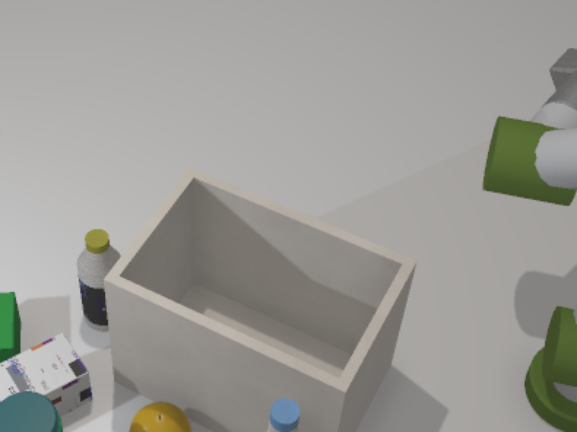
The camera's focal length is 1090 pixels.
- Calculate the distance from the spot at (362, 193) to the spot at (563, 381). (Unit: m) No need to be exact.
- roughly 0.4 m
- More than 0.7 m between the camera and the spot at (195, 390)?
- yes
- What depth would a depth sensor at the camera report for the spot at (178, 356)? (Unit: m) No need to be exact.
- roughly 1.3 m
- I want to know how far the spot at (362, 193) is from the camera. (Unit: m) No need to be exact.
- roughly 1.6 m
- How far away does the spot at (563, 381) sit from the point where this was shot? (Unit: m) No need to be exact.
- roughly 1.3 m
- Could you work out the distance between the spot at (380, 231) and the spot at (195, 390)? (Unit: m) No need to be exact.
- roughly 0.4 m
